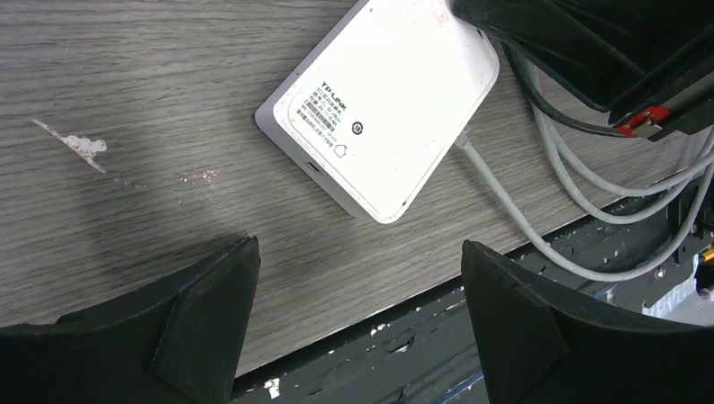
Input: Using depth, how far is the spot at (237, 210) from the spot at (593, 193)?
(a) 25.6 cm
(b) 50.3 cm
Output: (a) 25.6 cm
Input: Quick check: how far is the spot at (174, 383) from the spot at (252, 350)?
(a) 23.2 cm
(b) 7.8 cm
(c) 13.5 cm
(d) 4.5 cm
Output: (b) 7.8 cm
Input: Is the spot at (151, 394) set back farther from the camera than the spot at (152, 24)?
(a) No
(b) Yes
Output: (a) No
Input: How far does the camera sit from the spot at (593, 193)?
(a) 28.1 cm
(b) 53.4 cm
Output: (a) 28.1 cm
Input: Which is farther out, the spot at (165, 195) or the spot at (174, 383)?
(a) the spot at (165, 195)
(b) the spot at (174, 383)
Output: (a) the spot at (165, 195)
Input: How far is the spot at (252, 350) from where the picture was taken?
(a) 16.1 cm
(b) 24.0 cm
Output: (a) 16.1 cm
